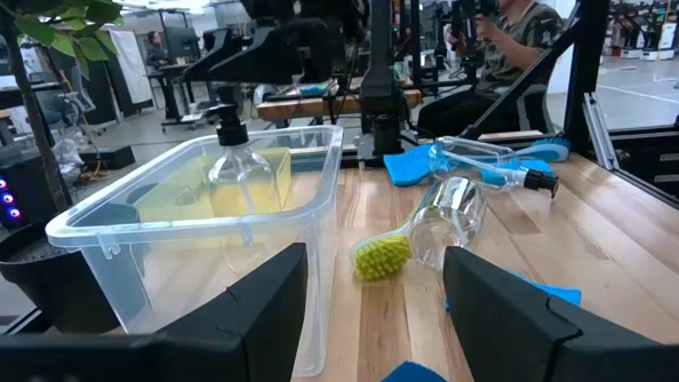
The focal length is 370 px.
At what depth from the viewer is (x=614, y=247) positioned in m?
0.403

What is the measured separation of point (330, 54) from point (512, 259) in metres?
0.294

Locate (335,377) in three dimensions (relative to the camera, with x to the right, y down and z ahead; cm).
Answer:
(-0.3, 14.8, 28.9)

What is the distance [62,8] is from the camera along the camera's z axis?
0.466 m

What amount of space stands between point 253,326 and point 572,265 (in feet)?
1.368

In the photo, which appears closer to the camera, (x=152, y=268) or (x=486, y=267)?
(x=486, y=267)

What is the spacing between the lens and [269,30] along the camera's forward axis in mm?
356

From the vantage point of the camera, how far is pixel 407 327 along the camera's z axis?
33.0 centimetres

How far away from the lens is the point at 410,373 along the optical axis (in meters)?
0.252

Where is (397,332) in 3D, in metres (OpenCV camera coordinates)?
(0.052, 0.126, 0.326)

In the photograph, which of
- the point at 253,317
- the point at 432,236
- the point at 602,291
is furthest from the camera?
the point at 432,236

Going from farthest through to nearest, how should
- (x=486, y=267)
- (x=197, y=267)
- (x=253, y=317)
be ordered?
(x=197, y=267)
(x=486, y=267)
(x=253, y=317)

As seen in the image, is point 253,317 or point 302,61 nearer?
point 253,317

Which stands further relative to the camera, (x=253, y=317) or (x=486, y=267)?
(x=486, y=267)

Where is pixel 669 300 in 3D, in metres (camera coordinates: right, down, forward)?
(0.296, 0.098, 0.318)

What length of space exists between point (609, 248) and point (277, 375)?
0.455 metres

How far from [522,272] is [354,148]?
490 millimetres

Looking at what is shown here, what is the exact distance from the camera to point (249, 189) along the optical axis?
1.220ft

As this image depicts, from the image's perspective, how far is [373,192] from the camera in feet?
2.083

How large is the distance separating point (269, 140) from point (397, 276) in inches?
8.09

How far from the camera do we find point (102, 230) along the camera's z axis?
0.685 ft

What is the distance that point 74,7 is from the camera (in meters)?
0.483

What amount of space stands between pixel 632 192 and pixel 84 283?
69.8cm
